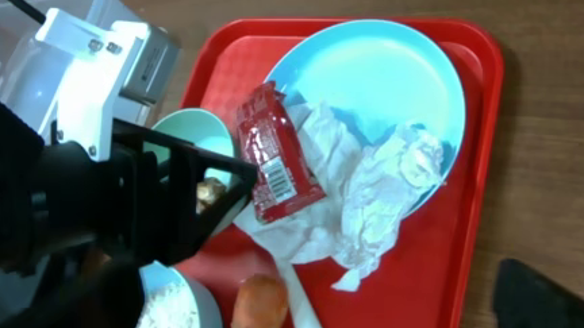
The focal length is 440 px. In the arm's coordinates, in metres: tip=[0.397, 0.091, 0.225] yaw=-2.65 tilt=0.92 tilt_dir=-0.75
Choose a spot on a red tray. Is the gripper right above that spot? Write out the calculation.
Red tray: pixel (392, 321)
Where the gripper would land: (451, 302)
Offset right in the picture ≈ -0.042 m
Offset up in the picture ≈ -0.011 m
Picture right, in the arm's axes = (cos(yaw), sin(yaw)) = (cos(-2.65), sin(-2.65)) = (-0.882, -0.472)
Picture up, in the arm's axes = (-sin(yaw), cos(yaw)) = (0.472, -0.882)
Move = offset right × picture right + offset up × picture up = -0.042 × (-0.882, -0.472) + (-0.011) × (0.472, -0.882) = (0.032, 0.030) m
New position = tip + move = (0.397, 0.091) + (0.032, 0.030) = (0.429, 0.121) m
Distance to move = √(0.032² + 0.030²) = 0.044 m
Lined up (within 0.02 m)? 0.044 ≥ 0.02, so no
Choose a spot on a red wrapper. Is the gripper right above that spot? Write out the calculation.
Red wrapper: pixel (287, 188)
Where the gripper would land: (451, 302)
Offset right in the picture ≈ -0.108 m
Offset up in the picture ≈ 0.080 m
Picture right, in the arm's axes = (cos(yaw), sin(yaw)) = (cos(-2.65), sin(-2.65)) = (-0.882, -0.472)
Picture up, in the arm's axes = (-sin(yaw), cos(yaw)) = (0.472, -0.882)
Move = offset right × picture right + offset up × picture up = -0.108 × (-0.882, -0.472) + 0.080 × (0.472, -0.882) = (0.133, -0.020) m
New position = tip + move = (0.397, 0.091) + (0.133, -0.020) = (0.530, 0.071) m
Distance to move = √(0.133² + (-0.020)²) = 0.134 m
Lined up (within 0.02 m)? 0.134 ≥ 0.02, so no
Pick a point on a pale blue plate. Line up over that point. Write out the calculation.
Pale blue plate: pixel (368, 65)
Where the gripper would land: (451, 302)
Offset right in the picture ≈ -0.049 m
Offset up in the picture ≈ 0.191 m
Picture right, in the arm's axes = (cos(yaw), sin(yaw)) = (cos(-2.65), sin(-2.65)) = (-0.882, -0.472)
Picture up, in the arm's axes = (-sin(yaw), cos(yaw)) = (0.472, -0.882)
Move = offset right × picture right + offset up × picture up = -0.049 × (-0.882, -0.472) + 0.191 × (0.472, -0.882) = (0.133, -0.145) m
New position = tip + move = (0.397, 0.091) + (0.133, -0.145) = (0.530, -0.054) m
Distance to move = √(0.133² + (-0.145)²) = 0.197 m
Lined up before moving (within 0.02 m)? 0.197 ≥ 0.02, so no
